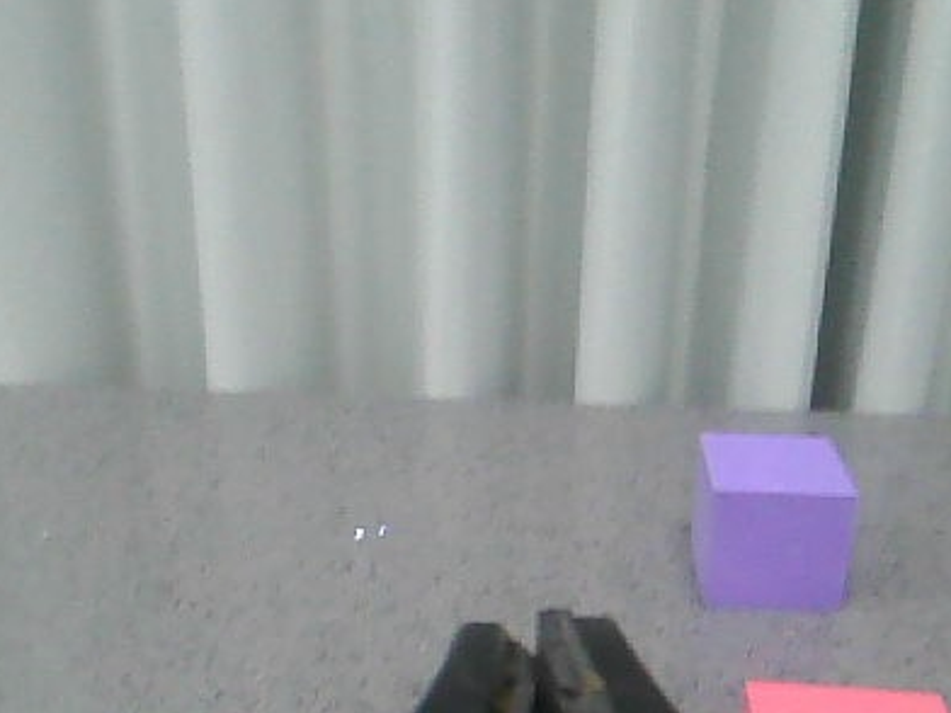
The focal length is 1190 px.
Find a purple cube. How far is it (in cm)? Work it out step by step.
Location: (775, 517)
Opposite edges: (770, 606), (778, 434)
Size in the image = sqrt((778 - 770)^2 + (606 - 434)^2) = 172 px
Actual size: about 7.9 cm
Distance from the camera = focal length * actual size / size in the image = 1190 * 7.9 / 172 = 54.7 cm
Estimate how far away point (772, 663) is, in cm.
48.7
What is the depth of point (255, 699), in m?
0.46
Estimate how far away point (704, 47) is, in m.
0.68
